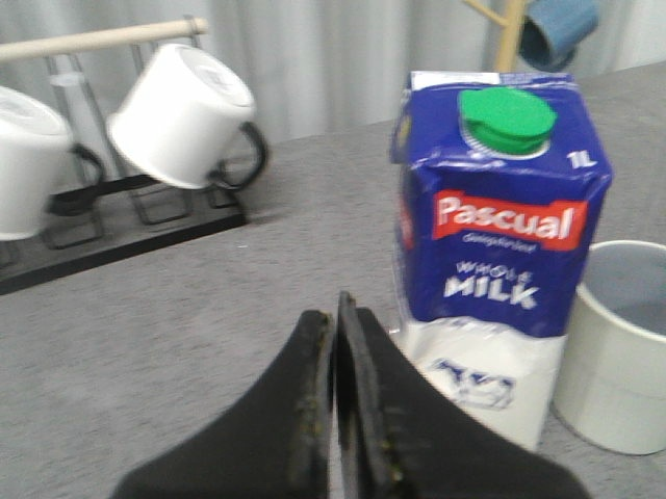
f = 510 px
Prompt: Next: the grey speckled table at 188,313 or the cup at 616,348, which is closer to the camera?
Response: the cup

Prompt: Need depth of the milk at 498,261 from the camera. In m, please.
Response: approx. 0.199 m

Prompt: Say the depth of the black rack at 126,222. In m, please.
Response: approx. 0.502 m

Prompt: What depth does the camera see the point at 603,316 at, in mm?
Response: approx. 240 mm

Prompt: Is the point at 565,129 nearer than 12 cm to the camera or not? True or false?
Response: false

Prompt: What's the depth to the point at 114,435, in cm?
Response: approx. 31.4 cm

